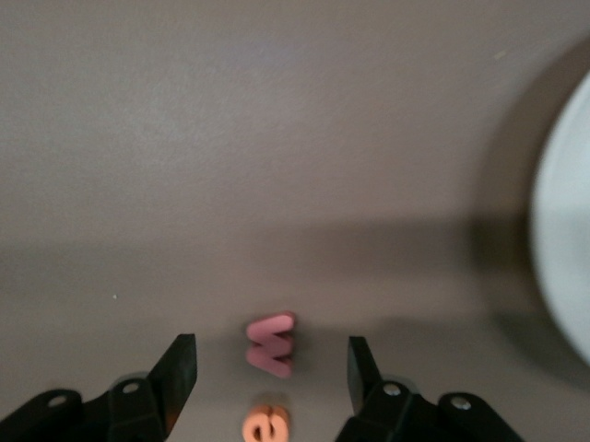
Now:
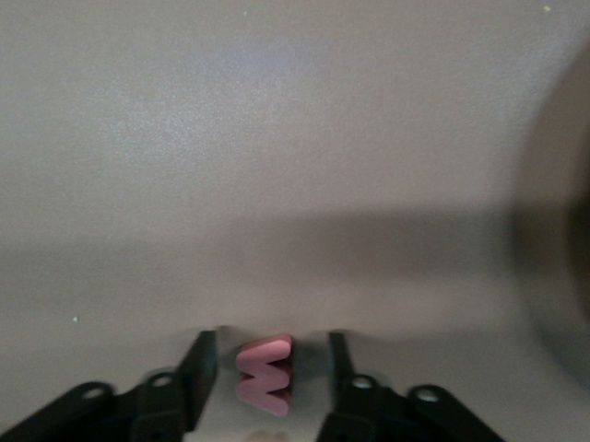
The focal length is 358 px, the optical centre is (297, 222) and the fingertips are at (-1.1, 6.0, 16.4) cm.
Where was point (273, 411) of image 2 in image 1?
[277, 373]
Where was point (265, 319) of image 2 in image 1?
[272, 299]
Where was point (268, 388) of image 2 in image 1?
[273, 354]
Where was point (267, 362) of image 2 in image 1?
[273, 333]
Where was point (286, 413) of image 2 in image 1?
[288, 376]
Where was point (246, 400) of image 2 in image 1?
[254, 363]
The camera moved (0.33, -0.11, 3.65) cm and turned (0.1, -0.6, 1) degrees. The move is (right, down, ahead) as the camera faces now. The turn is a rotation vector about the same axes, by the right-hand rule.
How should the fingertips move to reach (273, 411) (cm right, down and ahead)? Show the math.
Same point in image 1: (277, 373)
Lens distortion: small
Without the rotation = (277, 373) rotated by (-0.1, 0.6, -1) degrees = (283, 374)
Disparity in y = 374 - 411 = -37 px
Pixels from centre = 374 - 222 = 152 px
Depth = (focal length * move down - pixels from centre * move ahead) / disparity = (358 * (-0.11) - 152 * 3.65) / (-37) = (-39.38 - 554.8) / (-37) = -594.18 / (-37) = 16.1 cm
Right of the camera = (x - centre x) * depth / focal length = (273 - 297) * 16.1 / 358 = -1.1 cm
Down from the camera = (y - centre y) * depth / focal length = (411 - 222) * 16.1 / 358 = 8.5 cm
From the fingertips = (right, down, depth) - fingertips = (-1.1, 8.5, 16.1) - (-1.1, 6.0, 16.4) = (0.0, 2.5, -0.3) cm
Is that point where the fingertips would close? no
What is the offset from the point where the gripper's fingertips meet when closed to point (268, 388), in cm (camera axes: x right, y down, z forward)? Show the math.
Same point in image 1: (273, 354)
Lens distortion: small
Without the rotation = (273, 354) rotated by (-0.1, 0.6, -1) degrees = (279, 355)
Disparity in y = 355 - 388 = -33 px
Pixels from centre = 355 - 222 = 133 px
Depth = (focal length * move down - pixels from centre * move ahead) / disparity = (358 * (-0.11) - 133 * 3.65) / (-33) = (-39.38 - 485.45) / (-33) = -524.83 / (-33) = 15.9 cm
Right of the camera = (x - centre x) * depth / focal length = (268 - 297) * 15.9 / 358 = -1.3 cm
Down from the camera = (y - centre y) * depth / focal length = (388 - 222) * 15.9 / 358 = 7.4 cm
From the fingertips = (right, down, depth) - fingertips = (-1.3, 7.4, 15.9) - (-1.1, 6.0, 16.4) = (-0.2, 1.4, -0.5) cm
Is that point where the fingertips would close? maybe
